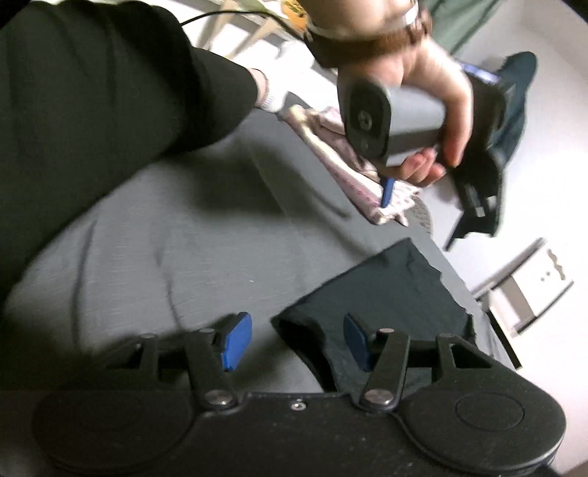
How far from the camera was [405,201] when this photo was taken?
37.6 cm

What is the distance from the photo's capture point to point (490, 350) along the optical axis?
0.40 meters

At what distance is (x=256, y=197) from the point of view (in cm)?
24.3

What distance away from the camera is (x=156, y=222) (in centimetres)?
16.1

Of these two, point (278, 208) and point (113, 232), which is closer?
point (113, 232)

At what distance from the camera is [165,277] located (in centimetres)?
14.5

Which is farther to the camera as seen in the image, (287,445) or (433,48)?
(433,48)

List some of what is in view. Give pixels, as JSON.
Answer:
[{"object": "dark sleeve", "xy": [92, 91]}, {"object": "black garment", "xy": [386, 293]}]

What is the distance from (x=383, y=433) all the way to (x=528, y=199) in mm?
1570

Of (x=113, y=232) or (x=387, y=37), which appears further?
(x=113, y=232)

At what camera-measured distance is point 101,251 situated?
128 millimetres

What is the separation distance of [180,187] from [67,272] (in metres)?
0.11

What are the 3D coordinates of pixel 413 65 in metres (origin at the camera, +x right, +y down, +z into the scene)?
(0.071, -0.116, 0.127)

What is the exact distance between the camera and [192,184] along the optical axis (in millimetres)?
202

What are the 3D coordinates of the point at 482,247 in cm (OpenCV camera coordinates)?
(99.8, -3.6, 123.3)

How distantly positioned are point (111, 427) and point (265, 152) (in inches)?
12.40

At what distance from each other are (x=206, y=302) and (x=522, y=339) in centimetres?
165.0

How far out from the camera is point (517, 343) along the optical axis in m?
1.05
